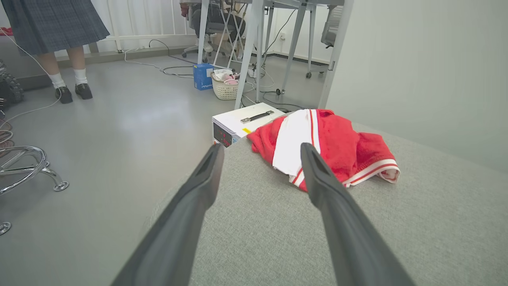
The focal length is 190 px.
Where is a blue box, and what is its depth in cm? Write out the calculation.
Pixel: (203, 68)
Opposite edges: (203, 63), (203, 89)
Size in pixels = 89 − 63 = 26 px
Physical size ≈ 21.5 cm
Depth = focal length × physical size / size in pixels = 190 × 21.5 / 26 = 157.1 cm
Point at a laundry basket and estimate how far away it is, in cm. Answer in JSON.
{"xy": [224, 90], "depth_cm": 147.5}
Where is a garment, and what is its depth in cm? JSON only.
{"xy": [358, 158], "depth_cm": 30.7}
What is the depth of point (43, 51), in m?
0.954
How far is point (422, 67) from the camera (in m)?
0.554
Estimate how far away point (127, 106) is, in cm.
140.2
